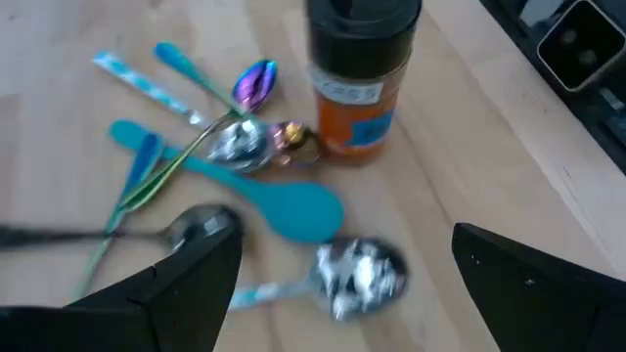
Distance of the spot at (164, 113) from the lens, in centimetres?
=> 22.8 cm
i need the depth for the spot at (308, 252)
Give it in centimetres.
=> 18.2 cm
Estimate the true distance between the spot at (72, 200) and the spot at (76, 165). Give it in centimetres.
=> 2.7 cm
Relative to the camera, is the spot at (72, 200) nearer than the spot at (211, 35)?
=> Yep
